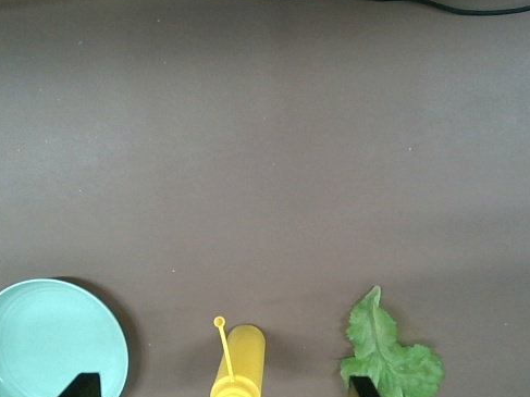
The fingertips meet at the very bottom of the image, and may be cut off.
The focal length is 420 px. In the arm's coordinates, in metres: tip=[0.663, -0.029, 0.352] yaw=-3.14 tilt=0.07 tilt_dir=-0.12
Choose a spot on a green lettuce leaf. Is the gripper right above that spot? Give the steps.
Green lettuce leaf: at (407, 374)
Where the gripper would land: (263, 250)
Error right in the picture ≈ 0.177 m
Error up in the picture ≈ -0.154 m
Picture right, in the arm's axes = (cos(yaw), sin(yaw)) = (cos(-3.14), sin(-3.14)) = (-1.000, -0.002)
Picture up, in the arm's axes = (-sin(yaw), cos(yaw)) = (0.002, -1.000)
Move = error right × picture right + error up × picture up = 0.177 × (-1.000, -0.002) + (-0.154) × (0.002, -1.000) = (-0.177, 0.154) m
New position = tip + move = (0.663, -0.029) + (-0.177, 0.154) = (0.486, 0.125) m
Length of the move = √((-0.177)² + 0.154²) = 0.235 m
Lined up (within 0.02 m)? 0.235 ≥ 0.02, so no
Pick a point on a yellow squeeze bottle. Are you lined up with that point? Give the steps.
Yellow squeeze bottle: at (235, 394)
Where the gripper would land: (263, 250)
Error right in the picture ≈ -0.020 m
Error up in the picture ≈ -0.112 m
Picture right, in the arm's axes = (cos(yaw), sin(yaw)) = (cos(-3.14), sin(-3.14)) = (-1.000, -0.002)
Picture up, in the arm's axes = (-sin(yaw), cos(yaw)) = (0.002, -1.000)
Move = error right × picture right + error up × picture up = -0.020 × (-1.000, -0.002) + (-0.112) × (0.002, -1.000) = (0.020, 0.112) m
New position = tip + move = (0.663, -0.029) + (0.020, 0.112) = (0.683, 0.083) m
Length of the move = √(0.020² + 0.112²) = 0.114 m
Lined up (within 0.02 m)? 0.114 ≥ 0.02, so no
